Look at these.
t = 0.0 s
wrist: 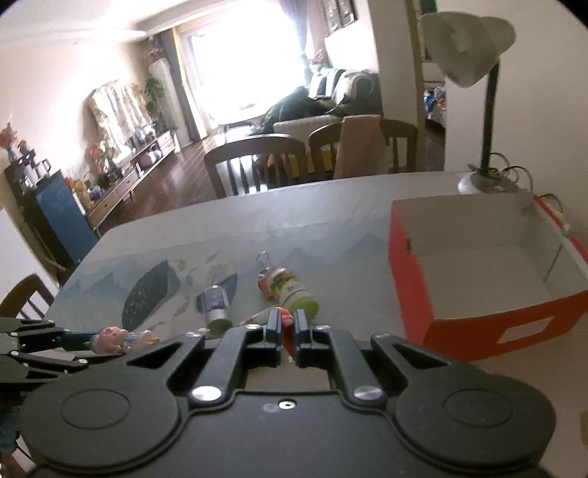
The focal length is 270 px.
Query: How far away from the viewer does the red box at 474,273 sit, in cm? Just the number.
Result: 34.4
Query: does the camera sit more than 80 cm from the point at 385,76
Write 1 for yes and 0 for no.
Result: 1
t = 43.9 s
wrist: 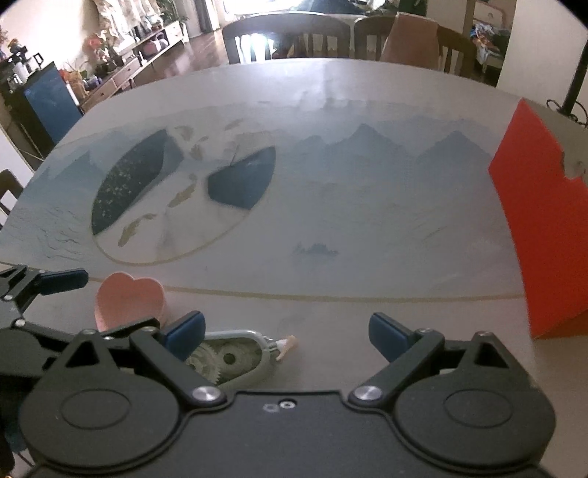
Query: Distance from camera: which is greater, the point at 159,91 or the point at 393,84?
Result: point at 159,91
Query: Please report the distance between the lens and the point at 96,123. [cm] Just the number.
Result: 40.3
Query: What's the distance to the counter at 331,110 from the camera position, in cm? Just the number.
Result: 31.0
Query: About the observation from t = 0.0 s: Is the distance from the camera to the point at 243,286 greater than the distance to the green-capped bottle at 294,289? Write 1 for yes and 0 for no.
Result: 1
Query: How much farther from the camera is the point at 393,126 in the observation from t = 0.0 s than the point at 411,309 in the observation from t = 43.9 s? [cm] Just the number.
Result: 72.5
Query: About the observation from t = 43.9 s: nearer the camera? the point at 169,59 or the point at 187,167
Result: point at 187,167
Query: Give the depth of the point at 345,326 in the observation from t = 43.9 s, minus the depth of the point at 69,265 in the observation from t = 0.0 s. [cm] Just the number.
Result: -160.7
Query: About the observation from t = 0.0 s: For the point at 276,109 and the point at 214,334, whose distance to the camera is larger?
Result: point at 276,109
